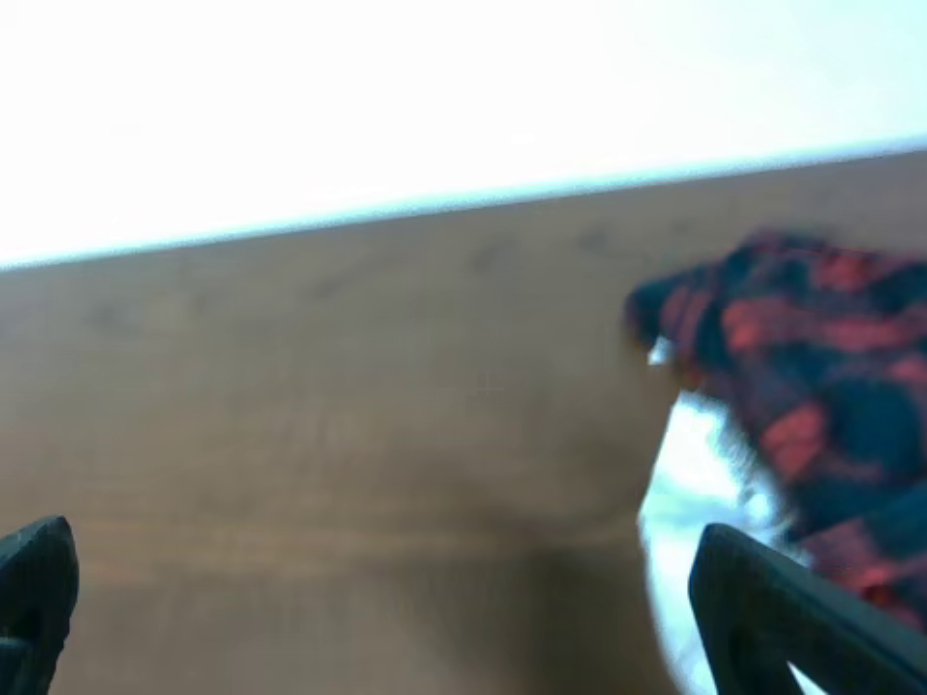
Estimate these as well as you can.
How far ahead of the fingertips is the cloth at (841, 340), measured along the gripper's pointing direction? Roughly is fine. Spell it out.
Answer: Two hundred seventeen millimetres.
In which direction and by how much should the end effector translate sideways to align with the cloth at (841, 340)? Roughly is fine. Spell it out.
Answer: Right by two hundred thirty-one millimetres.
